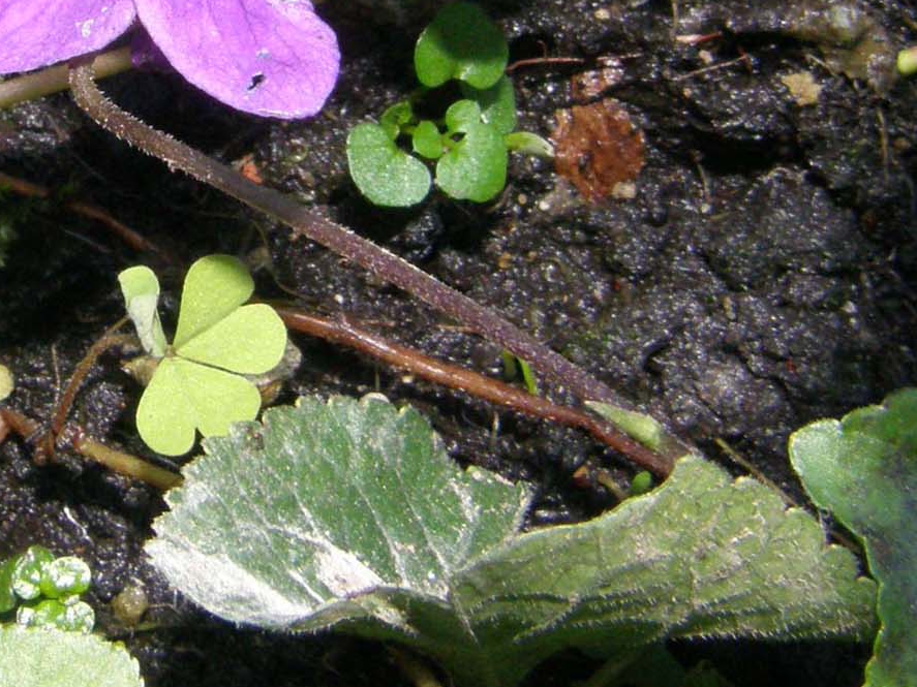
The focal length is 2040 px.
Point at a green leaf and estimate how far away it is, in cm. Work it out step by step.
Pixel: (469, 561)
Edge pixels: (164, 514), (868, 591)
Apparent size = √((868 − 164)² + (591 − 514)²) = 708 px
True size ≈ 3.3 cm
Distance from the camera = focal length × true size / apparent size = 2040 × 3.3 / 708 = 9.5 cm
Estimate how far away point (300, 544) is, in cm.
9.5
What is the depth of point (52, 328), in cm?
11.1
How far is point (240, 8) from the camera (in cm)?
9.5
